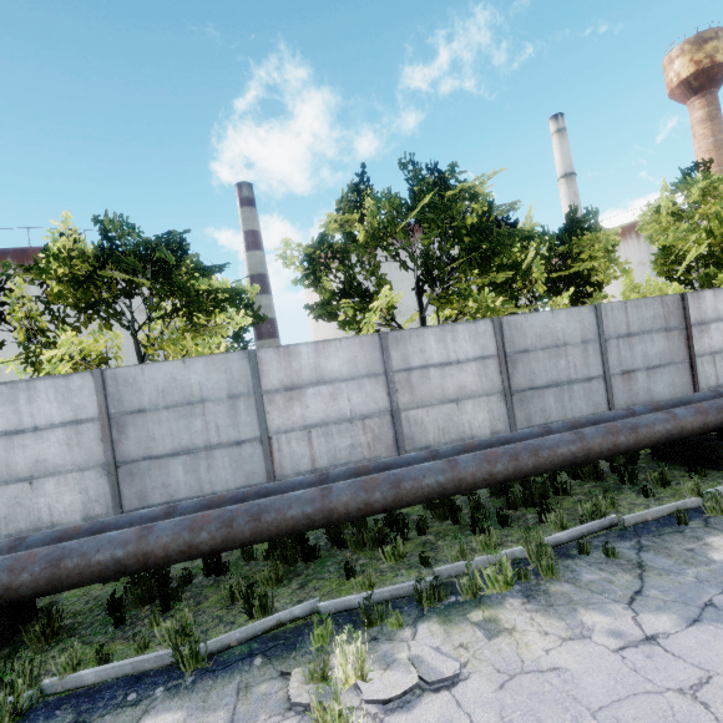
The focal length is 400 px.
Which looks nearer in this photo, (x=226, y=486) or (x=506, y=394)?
(x=226, y=486)

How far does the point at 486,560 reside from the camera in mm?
5307

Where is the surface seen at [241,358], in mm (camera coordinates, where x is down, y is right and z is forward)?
(-60, -2525, 8418)

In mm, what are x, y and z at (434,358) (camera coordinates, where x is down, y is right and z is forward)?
(-68, 1721, 9379)

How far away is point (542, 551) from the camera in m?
5.10

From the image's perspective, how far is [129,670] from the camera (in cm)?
430

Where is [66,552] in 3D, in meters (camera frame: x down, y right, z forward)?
(2.38, -3.66, 4.96)

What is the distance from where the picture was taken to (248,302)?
1507 centimetres

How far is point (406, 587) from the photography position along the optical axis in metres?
4.94

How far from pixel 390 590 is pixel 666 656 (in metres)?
2.76

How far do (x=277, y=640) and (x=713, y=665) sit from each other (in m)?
4.13

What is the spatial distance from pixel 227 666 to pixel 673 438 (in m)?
7.81

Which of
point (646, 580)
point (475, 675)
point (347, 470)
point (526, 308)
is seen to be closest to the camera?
point (475, 675)

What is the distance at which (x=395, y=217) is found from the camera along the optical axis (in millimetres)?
10615

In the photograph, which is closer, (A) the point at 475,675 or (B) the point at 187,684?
(A) the point at 475,675

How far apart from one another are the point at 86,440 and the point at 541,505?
329 inches

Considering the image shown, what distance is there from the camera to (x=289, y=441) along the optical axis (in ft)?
27.9

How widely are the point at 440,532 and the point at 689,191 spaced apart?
53.8 feet

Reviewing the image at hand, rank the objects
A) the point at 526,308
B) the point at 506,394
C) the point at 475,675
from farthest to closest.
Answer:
1. the point at 526,308
2. the point at 506,394
3. the point at 475,675

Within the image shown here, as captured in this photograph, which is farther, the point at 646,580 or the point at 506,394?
the point at 506,394

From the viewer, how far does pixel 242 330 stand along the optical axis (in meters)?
16.1

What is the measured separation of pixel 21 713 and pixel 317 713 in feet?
10.3

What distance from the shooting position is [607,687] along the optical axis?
125 inches
